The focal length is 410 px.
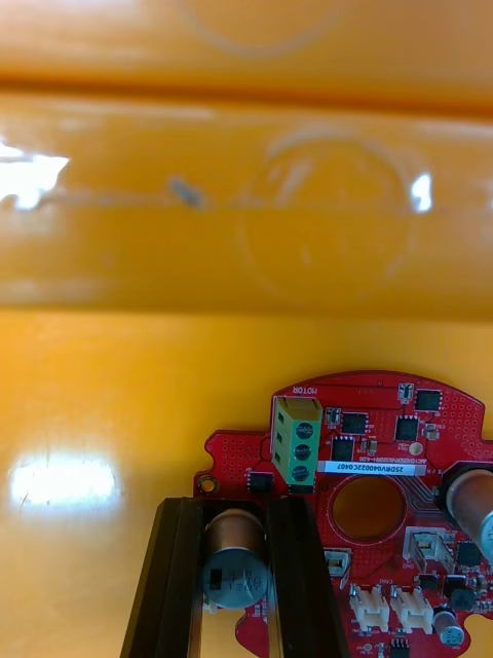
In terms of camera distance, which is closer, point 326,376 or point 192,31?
point 192,31

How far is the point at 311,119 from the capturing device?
86 mm

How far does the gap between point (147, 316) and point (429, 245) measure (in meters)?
0.067

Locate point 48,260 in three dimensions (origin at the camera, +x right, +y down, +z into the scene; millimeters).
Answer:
(-42, -13, 90)

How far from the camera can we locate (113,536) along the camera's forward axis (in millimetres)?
110

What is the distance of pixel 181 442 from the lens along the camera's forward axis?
10.3 centimetres

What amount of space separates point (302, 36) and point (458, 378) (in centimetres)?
8.6

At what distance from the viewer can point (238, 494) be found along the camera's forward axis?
0.338ft

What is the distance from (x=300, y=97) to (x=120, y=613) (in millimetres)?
146

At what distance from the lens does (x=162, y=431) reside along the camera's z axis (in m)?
0.102

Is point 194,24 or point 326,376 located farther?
point 326,376

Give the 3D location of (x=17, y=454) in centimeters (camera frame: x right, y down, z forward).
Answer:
(-5.6, 3.5, 10.2)

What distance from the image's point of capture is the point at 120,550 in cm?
11.1

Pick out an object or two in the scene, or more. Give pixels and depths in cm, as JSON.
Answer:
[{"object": "small metal can", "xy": [233, 560], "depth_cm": 8.8}]

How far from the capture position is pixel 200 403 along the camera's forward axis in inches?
3.94

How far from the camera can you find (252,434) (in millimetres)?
100

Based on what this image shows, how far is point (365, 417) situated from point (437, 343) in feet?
0.083
